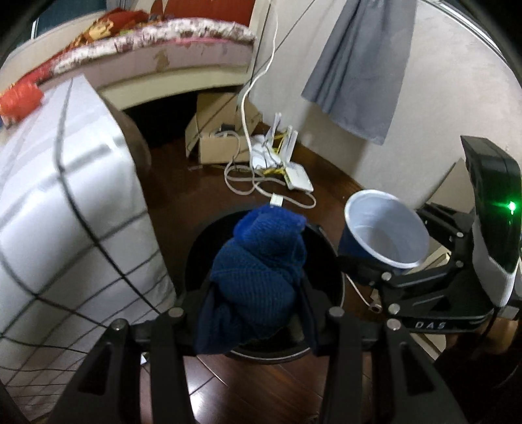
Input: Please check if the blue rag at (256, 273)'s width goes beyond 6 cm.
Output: Nope
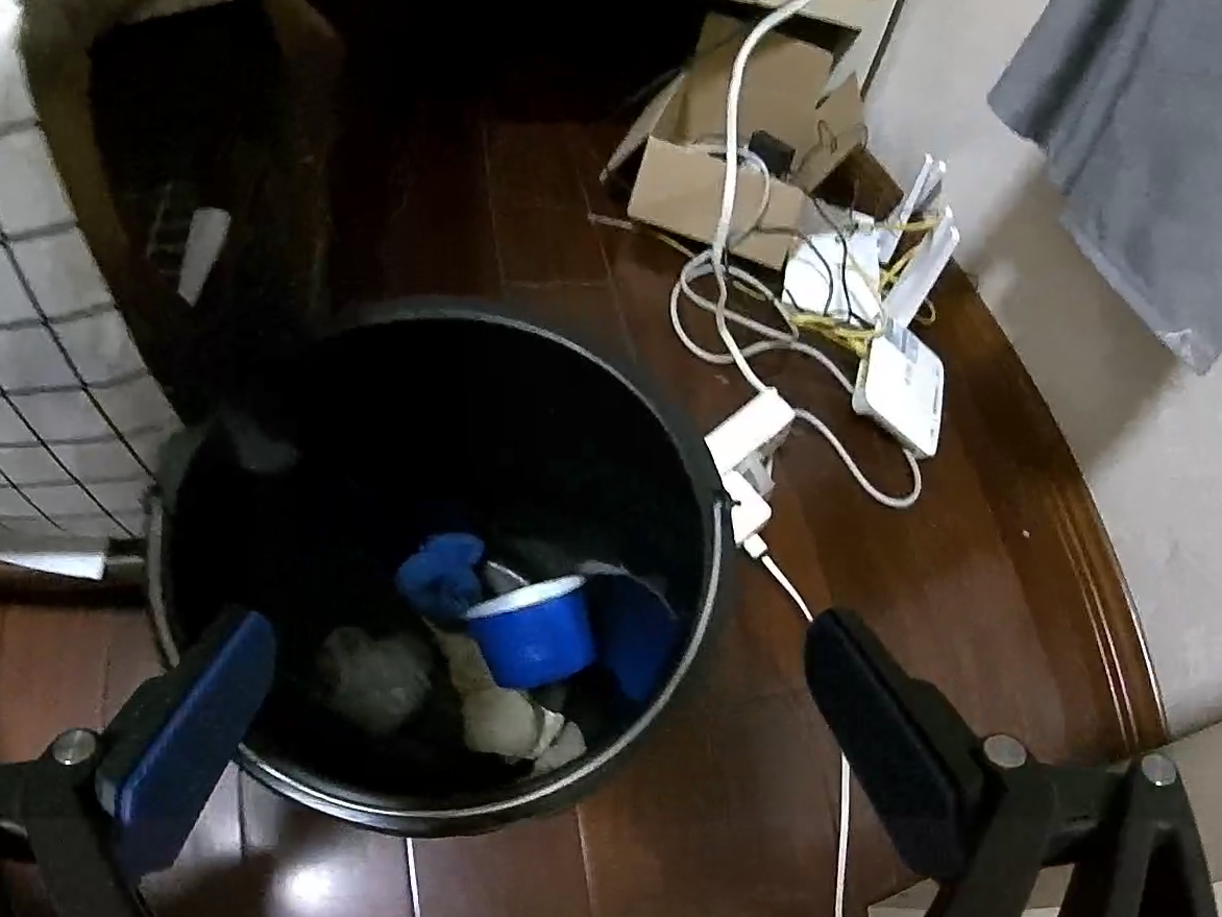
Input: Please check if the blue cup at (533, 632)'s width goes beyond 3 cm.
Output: Yep
